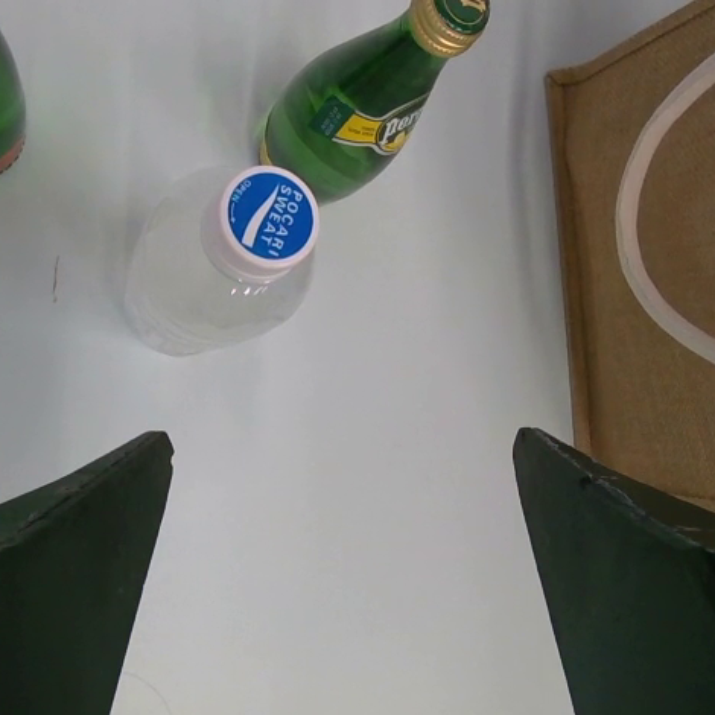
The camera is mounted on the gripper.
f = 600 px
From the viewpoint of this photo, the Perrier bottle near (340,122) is 11.0 in away.
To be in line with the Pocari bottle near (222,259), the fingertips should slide 1.3 in left.
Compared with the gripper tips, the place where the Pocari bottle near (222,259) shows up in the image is higher.
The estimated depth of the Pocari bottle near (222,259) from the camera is 6.8 in.
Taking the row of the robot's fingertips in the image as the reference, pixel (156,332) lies above it.
